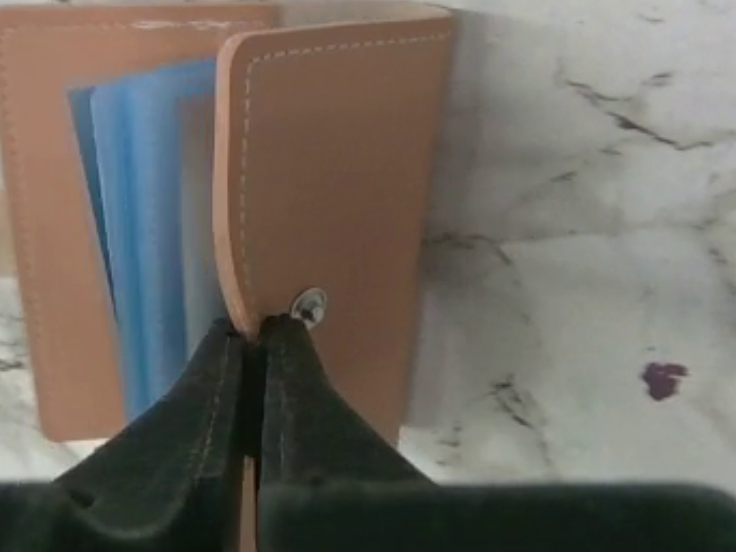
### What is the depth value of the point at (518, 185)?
About 17.5 cm.

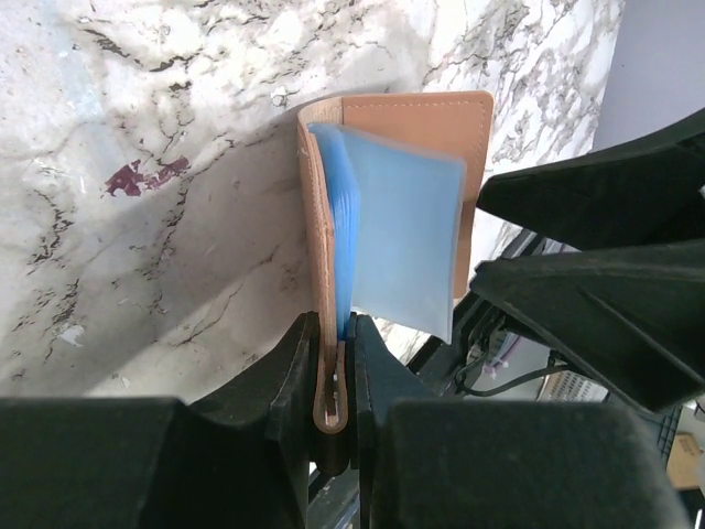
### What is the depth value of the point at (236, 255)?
About 16.2 cm.

